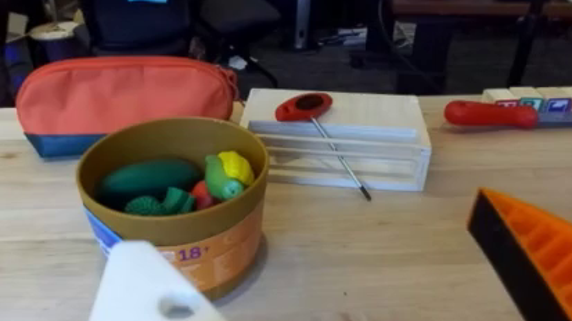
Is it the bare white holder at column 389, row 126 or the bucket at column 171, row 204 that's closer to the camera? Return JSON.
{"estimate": "bucket"}
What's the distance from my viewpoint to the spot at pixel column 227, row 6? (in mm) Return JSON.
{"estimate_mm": 2698}
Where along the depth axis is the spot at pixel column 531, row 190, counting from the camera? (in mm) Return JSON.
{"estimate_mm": 521}
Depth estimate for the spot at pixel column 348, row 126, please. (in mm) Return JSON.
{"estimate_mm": 516}
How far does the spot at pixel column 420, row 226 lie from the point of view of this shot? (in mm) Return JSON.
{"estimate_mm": 468}
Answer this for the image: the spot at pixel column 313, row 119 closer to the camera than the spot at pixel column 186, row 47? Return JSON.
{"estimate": true}
